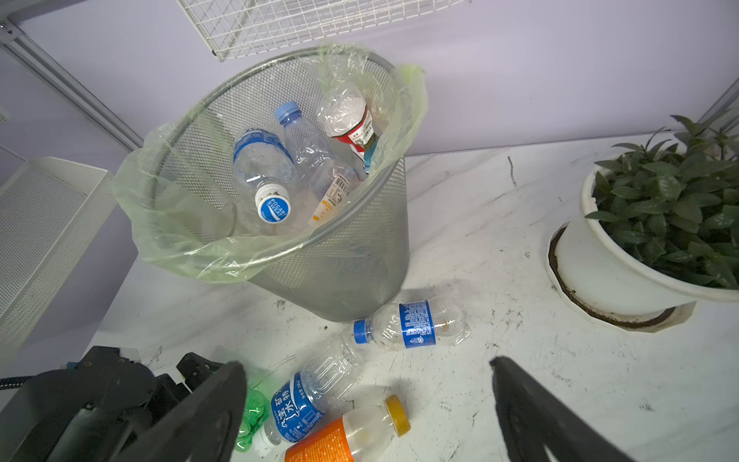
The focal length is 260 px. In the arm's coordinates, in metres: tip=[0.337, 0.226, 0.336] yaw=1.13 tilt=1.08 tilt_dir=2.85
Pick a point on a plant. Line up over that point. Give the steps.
Plant: pixel (666, 196)
Spot straight below the gripper: (424, 398)
Error right in the image ≈ 0.248 m
Error up in the image ≈ 0.138 m
Image right, in the arm's axes = (cos(yaw), sin(yaw)) = (cos(1.13), sin(1.13)) = (0.427, 0.904)
Image up, in the arm's axes = (-sin(yaw), cos(yaw)) = (-0.904, 0.427)
Move = error right * image right + error up * image up = 0.248 * (0.427, 0.904) + 0.138 * (-0.904, 0.427) = (-0.019, 0.283) m
Target = tip + move = (0.337, 0.226) + (-0.019, 0.283) = (0.318, 0.509) m
Distance to move = sqrt((-0.019)^2 + 0.283^2) = 0.284 m
Already lined up (within 0.02 m)? 0.284 >= 0.02, so no
